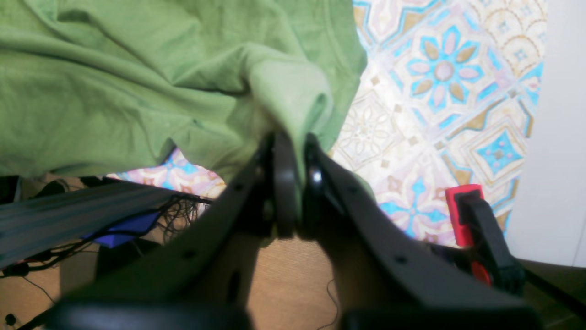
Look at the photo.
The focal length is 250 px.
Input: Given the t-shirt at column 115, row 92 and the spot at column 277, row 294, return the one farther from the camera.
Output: The spot at column 277, row 294
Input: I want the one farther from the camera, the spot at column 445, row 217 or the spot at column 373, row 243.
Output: The spot at column 445, row 217
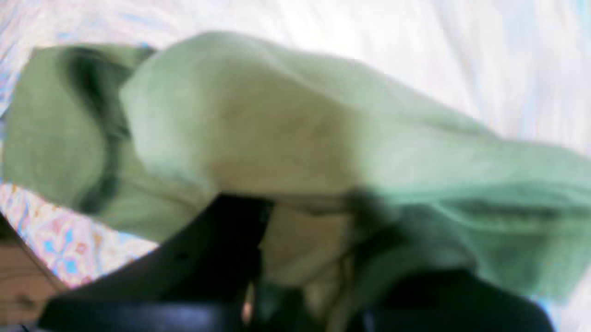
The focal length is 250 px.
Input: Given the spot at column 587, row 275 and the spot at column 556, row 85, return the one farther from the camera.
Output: The spot at column 556, row 85
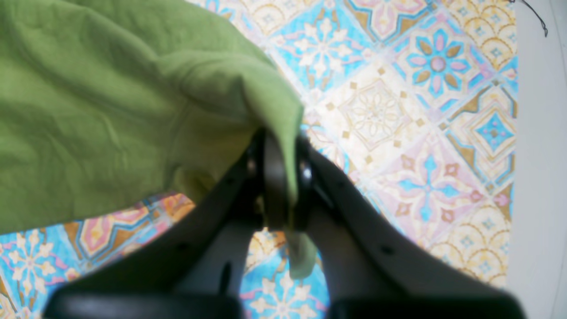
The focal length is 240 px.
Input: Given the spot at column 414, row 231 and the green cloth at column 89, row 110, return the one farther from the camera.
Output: The spot at column 414, row 231
